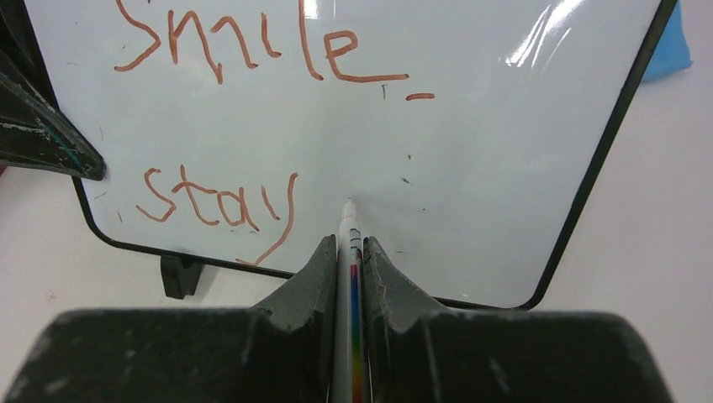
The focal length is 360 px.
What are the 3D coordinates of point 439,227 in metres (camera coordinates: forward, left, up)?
(0.199, -0.046, -0.014)

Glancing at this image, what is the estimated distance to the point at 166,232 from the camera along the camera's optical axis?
0.239 m

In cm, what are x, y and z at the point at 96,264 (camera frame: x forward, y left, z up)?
(26.2, 18.8, -4.5)

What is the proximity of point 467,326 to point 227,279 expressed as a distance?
0.253m

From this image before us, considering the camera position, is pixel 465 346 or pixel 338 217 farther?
pixel 338 217

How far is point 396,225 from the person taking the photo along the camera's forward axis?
20.3 centimetres

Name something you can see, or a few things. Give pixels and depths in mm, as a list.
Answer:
- slim marker (348, 225): 159 mm

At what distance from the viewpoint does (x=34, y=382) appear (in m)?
0.031

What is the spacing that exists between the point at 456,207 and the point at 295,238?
0.096 metres

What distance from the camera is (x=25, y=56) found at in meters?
0.195

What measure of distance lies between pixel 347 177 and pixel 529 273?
0.381 feet

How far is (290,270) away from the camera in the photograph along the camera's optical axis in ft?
0.768

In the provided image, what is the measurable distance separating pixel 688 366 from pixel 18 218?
1.637 ft

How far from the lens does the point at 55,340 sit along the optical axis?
0.108 ft

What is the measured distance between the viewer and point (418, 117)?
0.173 meters

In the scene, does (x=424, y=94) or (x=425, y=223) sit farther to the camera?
(x=425, y=223)

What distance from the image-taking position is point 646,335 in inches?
10.09

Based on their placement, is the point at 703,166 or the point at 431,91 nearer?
the point at 431,91
